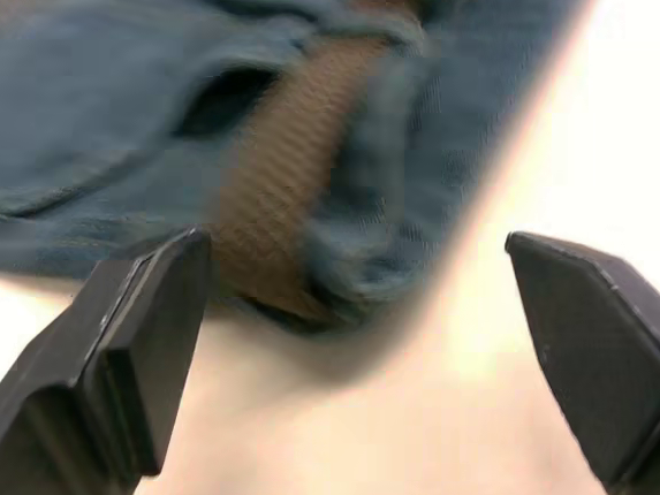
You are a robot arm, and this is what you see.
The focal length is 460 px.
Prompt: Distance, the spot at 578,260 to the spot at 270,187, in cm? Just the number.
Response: 7.2

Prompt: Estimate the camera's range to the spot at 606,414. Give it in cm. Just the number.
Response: 6.9

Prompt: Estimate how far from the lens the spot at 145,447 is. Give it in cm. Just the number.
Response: 6.6

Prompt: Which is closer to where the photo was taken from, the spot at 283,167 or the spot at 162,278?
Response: spot at 162,278

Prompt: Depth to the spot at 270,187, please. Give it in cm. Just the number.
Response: 11.4

